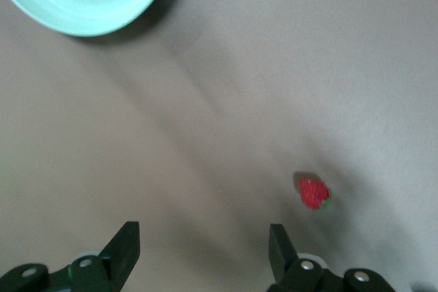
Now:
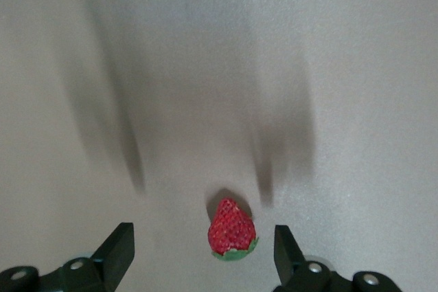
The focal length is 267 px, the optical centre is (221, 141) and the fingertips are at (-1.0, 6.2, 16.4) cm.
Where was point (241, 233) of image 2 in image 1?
[321, 192]
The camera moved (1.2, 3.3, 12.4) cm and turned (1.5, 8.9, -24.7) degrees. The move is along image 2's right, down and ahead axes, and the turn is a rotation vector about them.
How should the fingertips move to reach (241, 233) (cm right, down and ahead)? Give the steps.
Same point in image 1: (321, 192)
Lens distortion: small
Without the rotation = (321, 192) rotated by (-1.5, -8.9, 24.7) degrees = (247, 225)
Shift in y = 225 − 233 = -8 px, too small to triangulate
Depth by eye ≈ 15.9 cm
Right of the camera = (x − centre x) × depth / focal length = (241 − 221) × 15.9 / 267 = 1.2 cm
Down from the camera = (y − centre y) × depth / focal length = (233 − 141) × 15.9 / 267 = 5.5 cm
Offset = (right, down, depth) − fingertips = (1.2, 5.5, 15.9) − (-1.0, 6.2, 16.4) = (2.2, -0.7, -0.5) cm
Is that point where the fingertips would close? maybe
